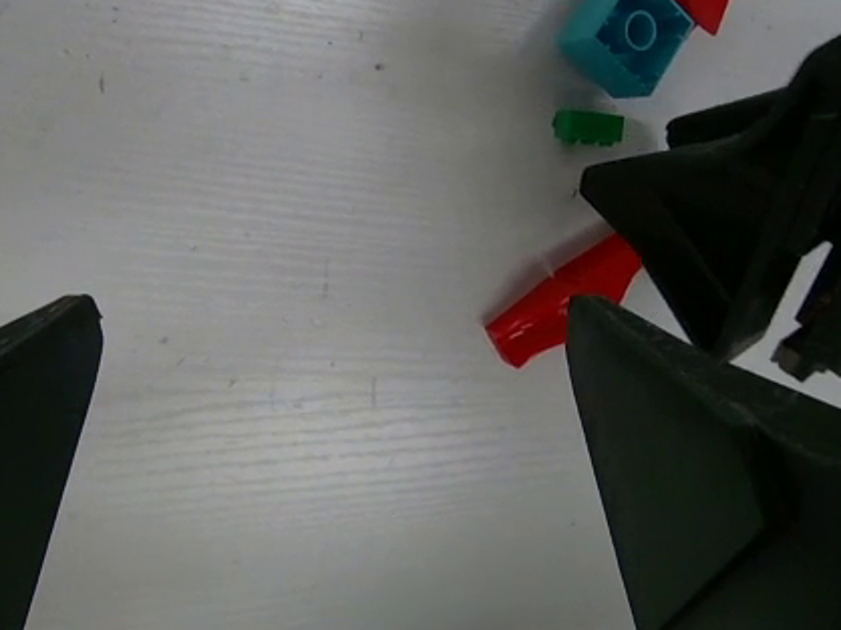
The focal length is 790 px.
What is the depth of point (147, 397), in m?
0.235
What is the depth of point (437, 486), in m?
0.276
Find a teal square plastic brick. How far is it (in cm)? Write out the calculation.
Location: (626, 29)
Opposite edges: (584, 2), (671, 61)
Span in the image = sqrt((671 - 584)^2 + (61 - 2)^2) = 105 px
Actual span: about 3.5 cm
Distance = focal length * actual span / span in the image = 790 * 3.5 / 105 = 26.3 cm
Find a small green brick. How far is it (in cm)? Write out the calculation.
Location: (574, 125)
Opposite edges: (553, 125), (622, 130)
Span in the image = sqrt((622 - 553)^2 + (130 - 125)^2) = 69 px
Actual span: about 2.6 cm
Distance = focal length * actual span / span in the image = 790 * 2.6 / 69 = 29.8 cm
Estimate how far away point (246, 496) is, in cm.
25.0
